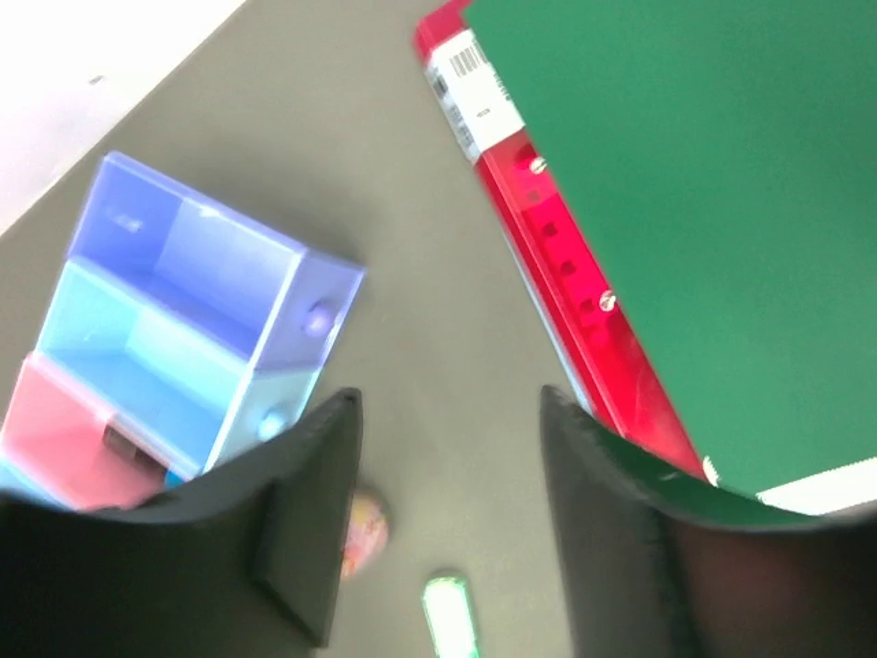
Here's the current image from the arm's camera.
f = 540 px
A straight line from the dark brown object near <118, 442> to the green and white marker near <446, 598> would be 27.8 centimeters long.
